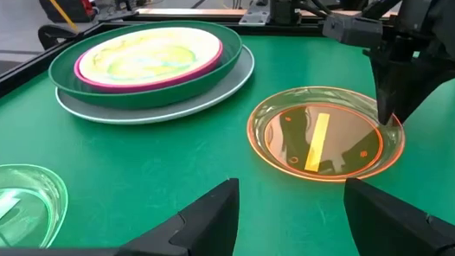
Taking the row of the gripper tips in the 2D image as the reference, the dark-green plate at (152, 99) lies above it.
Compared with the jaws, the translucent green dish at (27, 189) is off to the left.
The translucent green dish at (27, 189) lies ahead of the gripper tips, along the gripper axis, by 11.8 centimetres.
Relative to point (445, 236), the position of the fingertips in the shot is higher.
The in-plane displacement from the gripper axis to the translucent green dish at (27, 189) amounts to 22.0 centimetres left and 6.3 centimetres down.
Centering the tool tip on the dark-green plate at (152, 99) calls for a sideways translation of 13.7 centimetres left.
